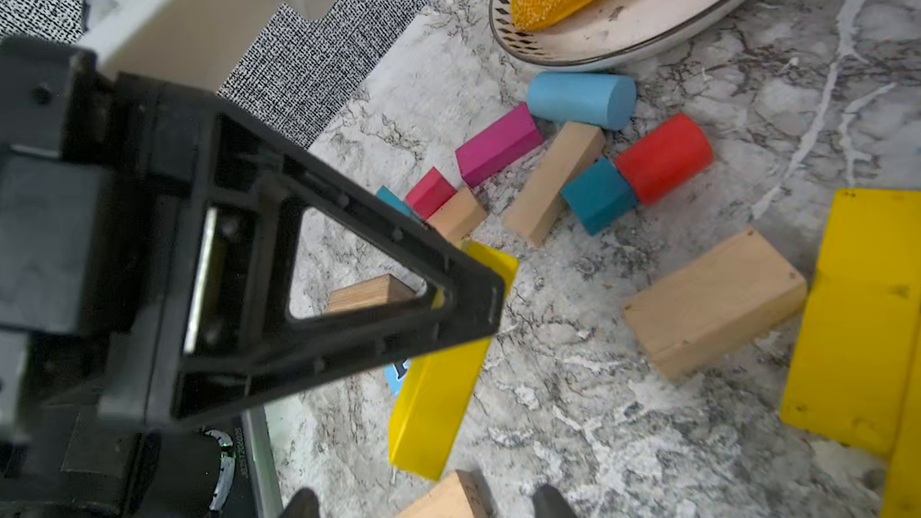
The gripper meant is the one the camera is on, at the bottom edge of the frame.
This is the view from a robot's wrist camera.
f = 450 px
If we only count the gripper's forward direction, how far is the yellow block seen at x=850, y=366 from the fingertips? Give it in m. Return JSON.
Answer: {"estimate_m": 0.064}
To get my fingers lined up with the yellow block seen at x=850, y=366, which way and how far do I move sideways? Give it in m. Return JSON. Use signs: + is right.
Answer: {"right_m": 0.150}
